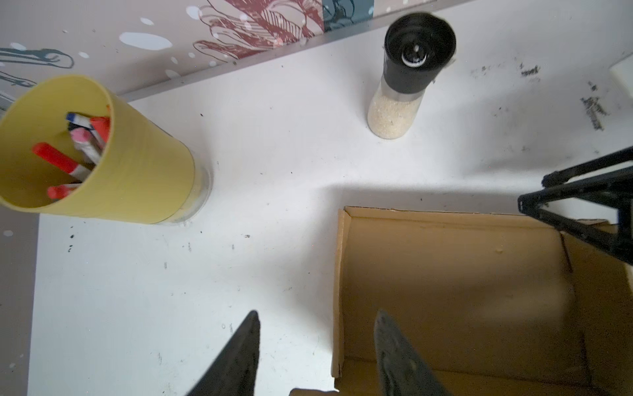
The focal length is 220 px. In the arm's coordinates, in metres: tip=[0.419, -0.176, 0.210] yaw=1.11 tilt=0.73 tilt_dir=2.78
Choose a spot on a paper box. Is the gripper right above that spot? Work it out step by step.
Paper box: at (462, 292)
Spot straight below the gripper: (327, 277)
Offset right in the image ≈ 0.160 m
Offset up in the image ≈ -0.014 m
Image right, in the arm's axes = (cos(yaw), sin(yaw)) = (cos(1.11), sin(1.11)) = (0.445, 0.896)
Image up, in the arm's axes = (-sin(yaw), cos(yaw)) = (-0.896, 0.445)
Move = offset right * image right + offset up * image up = 0.160 * (0.445, 0.896) + (-0.014) * (-0.896, 0.445) = (0.084, 0.137) m
Goal = tip + move = (0.419, -0.176) + (0.084, 0.137) = (0.503, -0.039) m
Distance to move = sqrt(0.084^2 + 0.137^2) = 0.161 m
Lined up (within 0.02 m)? 0.161 >= 0.02, so no
